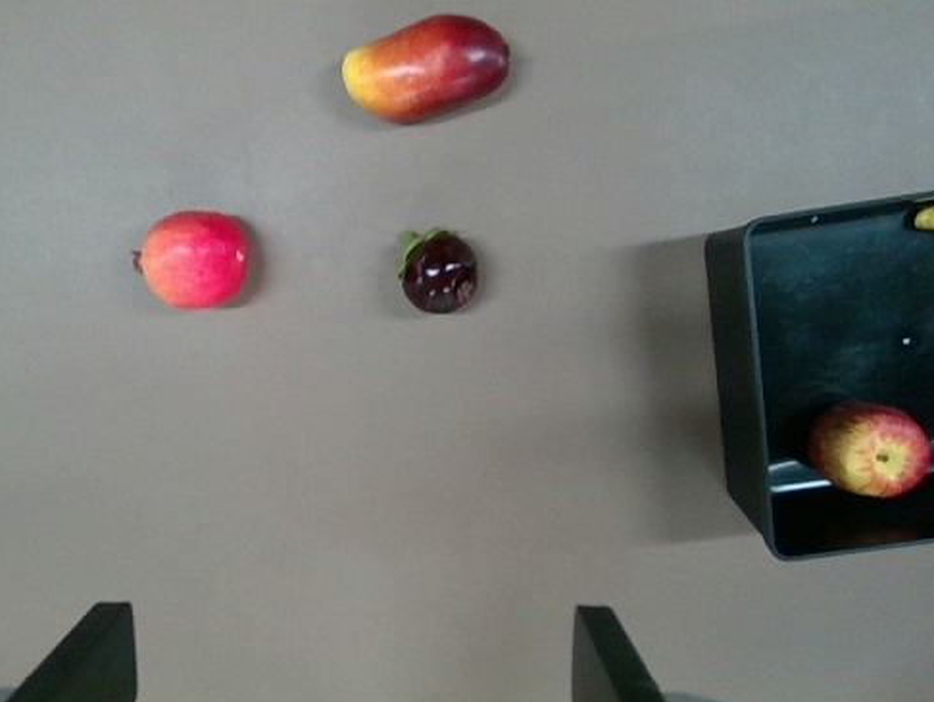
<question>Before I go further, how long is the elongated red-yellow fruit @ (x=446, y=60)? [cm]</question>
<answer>11.5 centimetres</answer>
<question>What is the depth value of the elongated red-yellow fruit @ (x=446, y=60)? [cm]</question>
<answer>52.5 centimetres</answer>
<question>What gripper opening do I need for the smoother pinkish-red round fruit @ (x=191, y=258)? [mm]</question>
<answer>83 millimetres</answer>
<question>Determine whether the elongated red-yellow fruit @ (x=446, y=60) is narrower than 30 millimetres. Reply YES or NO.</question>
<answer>NO</answer>
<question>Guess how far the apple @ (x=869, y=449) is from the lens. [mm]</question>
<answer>533 millimetres</answer>
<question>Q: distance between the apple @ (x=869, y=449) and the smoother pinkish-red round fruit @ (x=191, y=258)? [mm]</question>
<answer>511 millimetres</answer>
